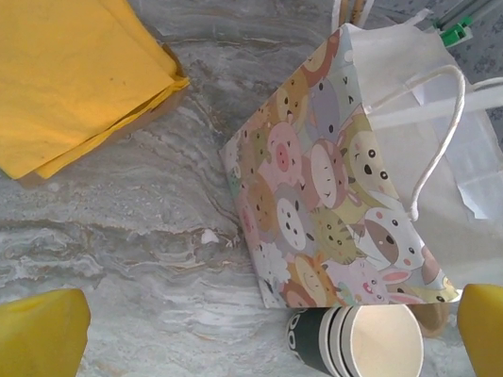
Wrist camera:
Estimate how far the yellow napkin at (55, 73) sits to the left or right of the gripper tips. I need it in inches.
8.7 in left
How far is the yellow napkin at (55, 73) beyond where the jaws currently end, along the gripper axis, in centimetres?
31.0 cm
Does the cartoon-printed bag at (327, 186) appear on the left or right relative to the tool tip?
right
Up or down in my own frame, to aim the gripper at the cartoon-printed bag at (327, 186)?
down
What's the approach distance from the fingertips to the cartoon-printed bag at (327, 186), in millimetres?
186 mm
